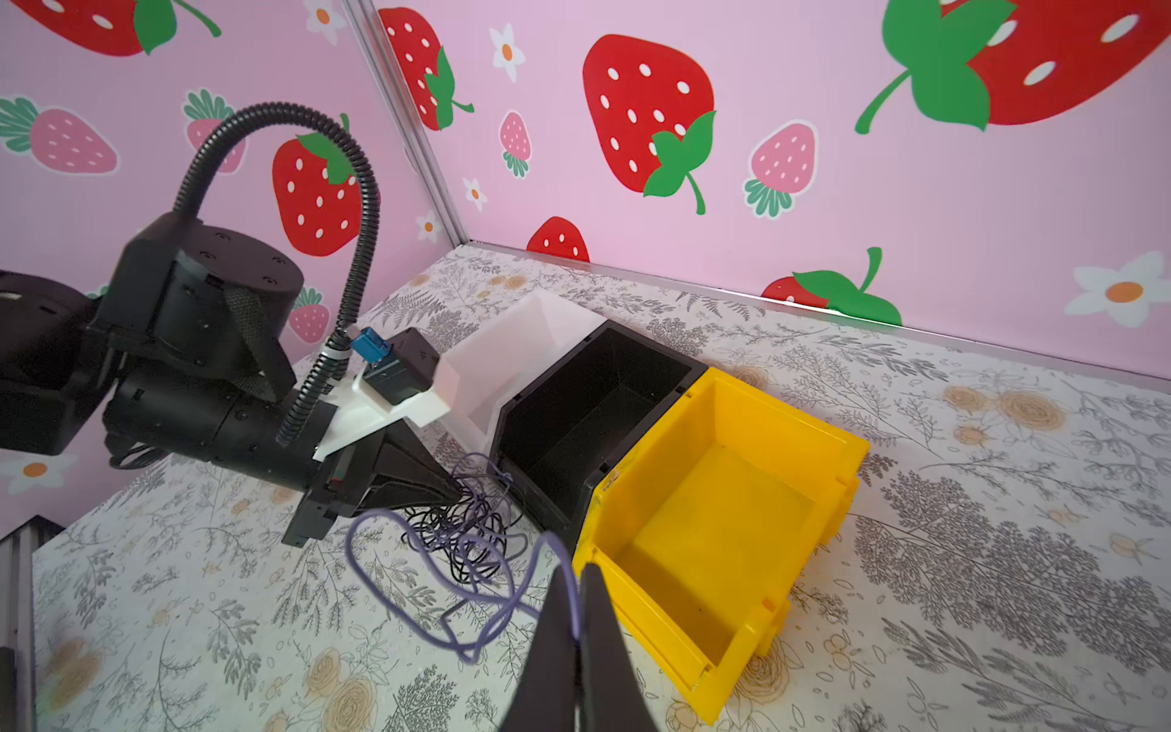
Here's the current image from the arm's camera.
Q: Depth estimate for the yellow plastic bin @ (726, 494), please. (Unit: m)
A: Roughly 0.343 metres.
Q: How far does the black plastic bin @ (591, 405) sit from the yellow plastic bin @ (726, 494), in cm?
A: My estimate is 15.6 centimetres.
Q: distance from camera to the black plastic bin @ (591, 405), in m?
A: Its depth is about 0.437 metres.
